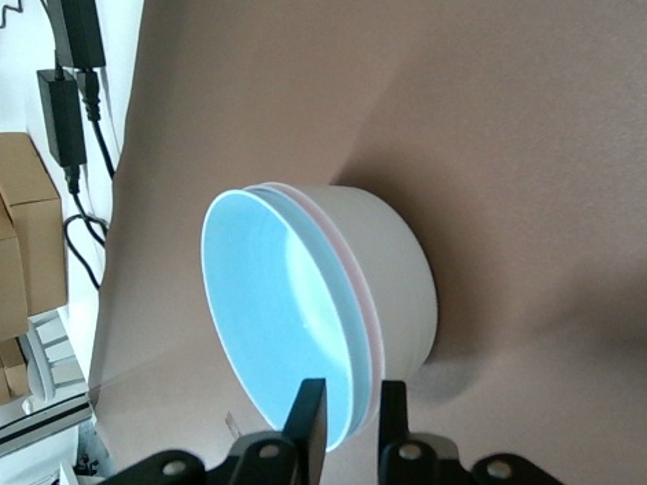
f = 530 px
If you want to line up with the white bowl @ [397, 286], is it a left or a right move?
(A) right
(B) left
A
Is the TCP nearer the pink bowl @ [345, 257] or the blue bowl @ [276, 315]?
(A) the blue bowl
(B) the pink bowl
B
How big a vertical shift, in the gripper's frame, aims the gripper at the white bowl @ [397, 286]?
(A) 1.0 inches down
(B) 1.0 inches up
B
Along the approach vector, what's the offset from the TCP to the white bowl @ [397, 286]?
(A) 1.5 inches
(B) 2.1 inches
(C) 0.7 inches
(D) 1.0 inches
B
